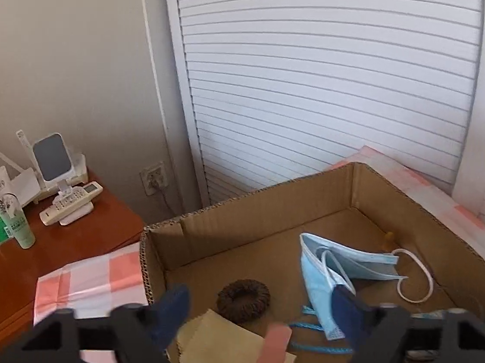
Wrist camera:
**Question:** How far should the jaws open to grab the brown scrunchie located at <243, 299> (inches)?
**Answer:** Approx. 1.8 inches.

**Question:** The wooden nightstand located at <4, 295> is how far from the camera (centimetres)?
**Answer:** Approx. 37.5 centimetres.

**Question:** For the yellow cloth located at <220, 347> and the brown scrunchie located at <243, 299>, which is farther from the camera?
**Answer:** The brown scrunchie.

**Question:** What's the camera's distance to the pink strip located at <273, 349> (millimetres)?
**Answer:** Approx. 229 millimetres.

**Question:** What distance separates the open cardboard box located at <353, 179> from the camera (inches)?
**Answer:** Approx. 14.2 inches.

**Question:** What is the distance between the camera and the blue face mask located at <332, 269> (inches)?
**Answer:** Approx. 10.1 inches.

